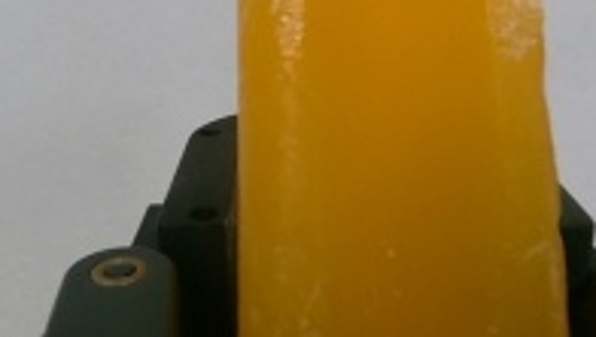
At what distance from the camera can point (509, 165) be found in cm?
7.3

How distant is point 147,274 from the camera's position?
7.7 centimetres

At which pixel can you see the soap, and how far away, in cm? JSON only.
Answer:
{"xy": [390, 201], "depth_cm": 7.2}

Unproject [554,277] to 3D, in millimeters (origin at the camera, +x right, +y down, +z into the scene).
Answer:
(28, 12, 72)

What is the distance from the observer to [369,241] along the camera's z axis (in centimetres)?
7.1

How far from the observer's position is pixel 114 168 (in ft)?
0.64

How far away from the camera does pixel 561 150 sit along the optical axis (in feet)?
0.66

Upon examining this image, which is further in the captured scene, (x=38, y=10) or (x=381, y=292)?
(x=38, y=10)

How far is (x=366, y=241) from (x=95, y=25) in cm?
15.8

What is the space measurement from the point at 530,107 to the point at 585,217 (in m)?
0.02

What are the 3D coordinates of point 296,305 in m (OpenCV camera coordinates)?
(0.000, 0.015, 0.070)

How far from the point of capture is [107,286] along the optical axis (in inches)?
2.92

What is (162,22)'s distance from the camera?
204 millimetres

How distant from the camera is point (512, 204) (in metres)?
0.07

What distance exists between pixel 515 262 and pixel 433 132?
17mm

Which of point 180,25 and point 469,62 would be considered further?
point 180,25
